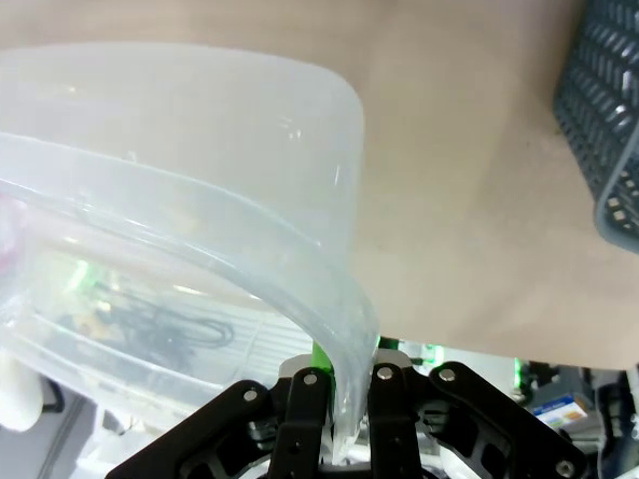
Query: What's the z-distance of the spot at pixel (607, 417) from the camera in m? Roughly is fine. Leave out the unit.
Result: 1.82
Query: quick check: the spot at pixel (617, 360) or the spot at pixel (209, 102) closer to cam?
Result: spot at pixel (209, 102)
Query: Give me the range from the camera to the spot at pixel (273, 5). I need it in m. Roughly is fine. Leave out the unit.
Result: 0.24
